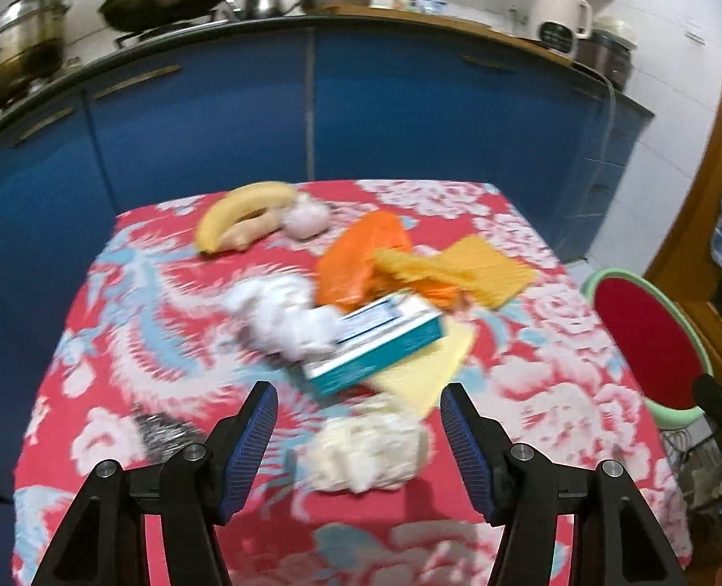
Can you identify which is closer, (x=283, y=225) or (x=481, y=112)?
(x=283, y=225)

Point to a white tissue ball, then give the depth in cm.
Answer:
(280, 318), 19.1 cm

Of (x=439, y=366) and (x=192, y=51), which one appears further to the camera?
(x=192, y=51)

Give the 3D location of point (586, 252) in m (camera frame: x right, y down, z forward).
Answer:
(1.025, -0.195, 1.208)

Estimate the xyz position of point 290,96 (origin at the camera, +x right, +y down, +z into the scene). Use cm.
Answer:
(-11.7, -32.8, 45.8)

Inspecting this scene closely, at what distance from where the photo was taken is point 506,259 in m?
0.310

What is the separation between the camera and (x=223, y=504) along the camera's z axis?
61mm

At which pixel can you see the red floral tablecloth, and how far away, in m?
[553, 391], 0.217 m

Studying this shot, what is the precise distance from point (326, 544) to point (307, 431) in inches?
2.97

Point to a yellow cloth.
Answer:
(480, 270)

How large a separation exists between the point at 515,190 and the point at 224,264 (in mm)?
786

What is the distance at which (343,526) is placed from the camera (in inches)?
5.91

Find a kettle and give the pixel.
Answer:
[558, 13]

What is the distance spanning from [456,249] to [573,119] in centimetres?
75.8

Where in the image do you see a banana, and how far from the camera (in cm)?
(238,213), 33.9 cm

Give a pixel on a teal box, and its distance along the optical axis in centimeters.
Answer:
[380, 344], 19.1 centimeters

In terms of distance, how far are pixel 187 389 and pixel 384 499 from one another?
0.514ft

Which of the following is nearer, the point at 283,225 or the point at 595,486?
the point at 595,486

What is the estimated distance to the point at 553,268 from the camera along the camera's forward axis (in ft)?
1.078

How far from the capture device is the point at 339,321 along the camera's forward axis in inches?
7.29

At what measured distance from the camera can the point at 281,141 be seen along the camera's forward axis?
512 mm

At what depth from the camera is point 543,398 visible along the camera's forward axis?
213 mm

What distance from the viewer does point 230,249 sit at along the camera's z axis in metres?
0.313
